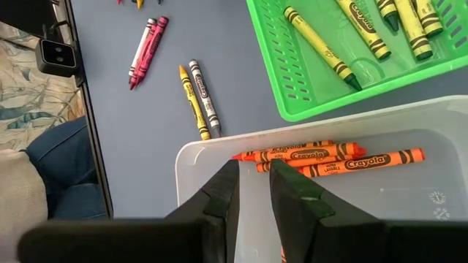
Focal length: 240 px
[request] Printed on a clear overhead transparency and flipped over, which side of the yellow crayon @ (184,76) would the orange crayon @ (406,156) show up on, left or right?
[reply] left
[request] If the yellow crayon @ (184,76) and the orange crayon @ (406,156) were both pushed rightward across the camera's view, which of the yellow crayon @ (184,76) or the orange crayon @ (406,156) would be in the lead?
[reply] the orange crayon
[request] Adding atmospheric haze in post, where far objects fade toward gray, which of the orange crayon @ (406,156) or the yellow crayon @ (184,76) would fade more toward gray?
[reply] the yellow crayon
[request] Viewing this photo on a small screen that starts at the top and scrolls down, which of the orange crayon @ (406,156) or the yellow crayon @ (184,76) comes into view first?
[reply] the yellow crayon
